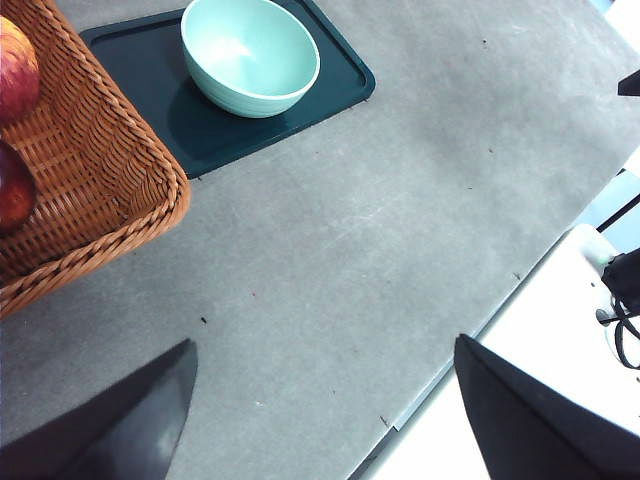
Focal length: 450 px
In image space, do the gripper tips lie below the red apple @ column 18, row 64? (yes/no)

Yes

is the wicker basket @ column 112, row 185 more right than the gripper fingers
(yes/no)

No

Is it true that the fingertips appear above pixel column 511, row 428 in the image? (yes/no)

Yes

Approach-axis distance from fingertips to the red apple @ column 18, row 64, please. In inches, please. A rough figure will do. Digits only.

8

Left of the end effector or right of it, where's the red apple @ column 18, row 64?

left

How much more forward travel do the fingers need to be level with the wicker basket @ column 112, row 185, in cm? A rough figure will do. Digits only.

23

